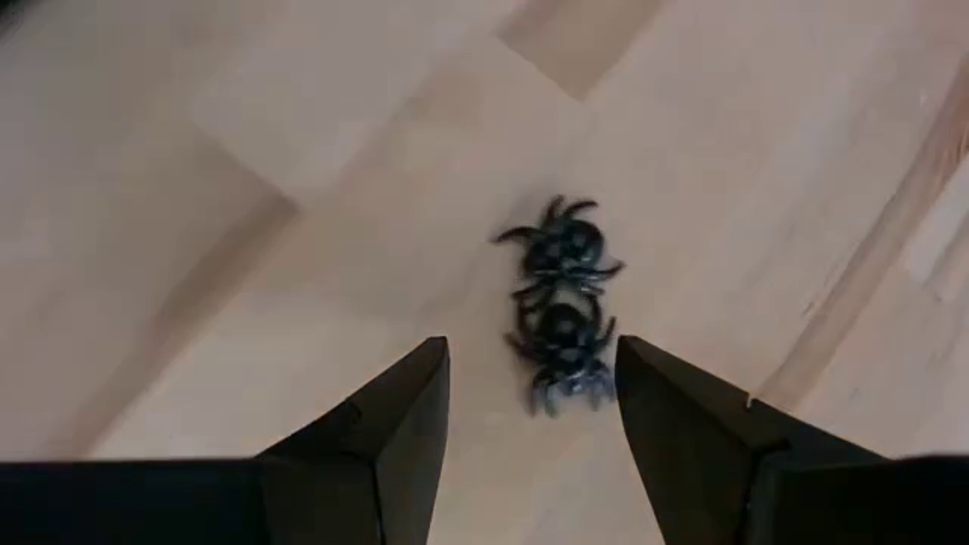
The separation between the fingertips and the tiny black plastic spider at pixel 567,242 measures 1.3 inches.
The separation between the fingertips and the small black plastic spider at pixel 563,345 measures 0.7 inches.
